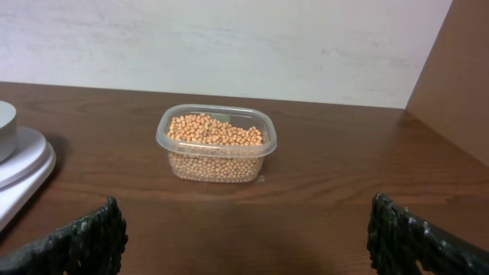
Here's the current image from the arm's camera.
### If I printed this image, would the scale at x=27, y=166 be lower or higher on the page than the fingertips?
higher

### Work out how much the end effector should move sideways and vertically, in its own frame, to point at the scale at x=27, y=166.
25.3 cm to the left, then 8.1 cm down

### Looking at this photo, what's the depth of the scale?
28.9 cm

